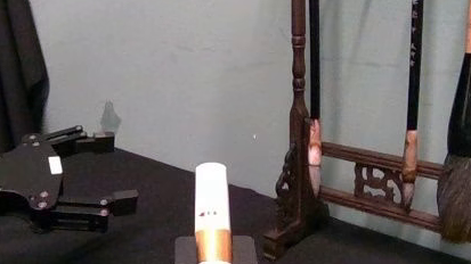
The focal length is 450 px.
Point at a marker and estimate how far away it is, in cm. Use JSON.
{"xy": [212, 227], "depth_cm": 15.8}
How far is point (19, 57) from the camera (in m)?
0.942
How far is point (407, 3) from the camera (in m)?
0.398
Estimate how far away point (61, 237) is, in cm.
49.6
